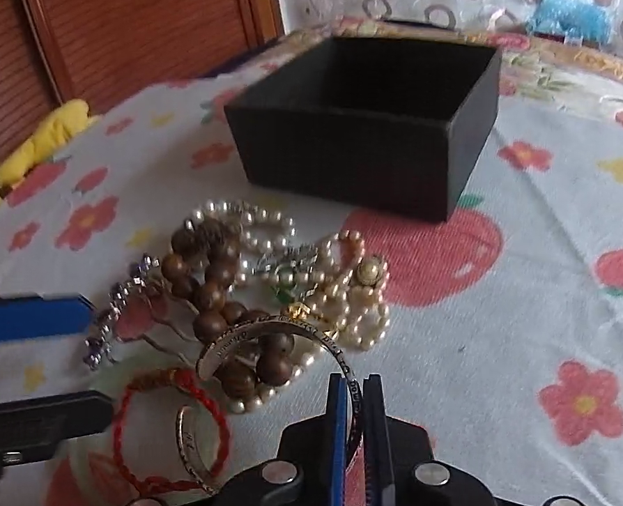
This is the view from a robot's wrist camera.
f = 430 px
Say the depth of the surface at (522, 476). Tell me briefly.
Looking through the camera, the surface at (522, 476) is about 115 mm away.
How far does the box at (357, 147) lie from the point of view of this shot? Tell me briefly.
The distance from the camera to the box at (357, 147) is 200 mm.
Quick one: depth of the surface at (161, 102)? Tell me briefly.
The range from the camera to the surface at (161, 102) is 428 mm.
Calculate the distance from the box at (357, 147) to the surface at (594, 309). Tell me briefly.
The box at (357, 147) and the surface at (594, 309) are 131 mm apart.
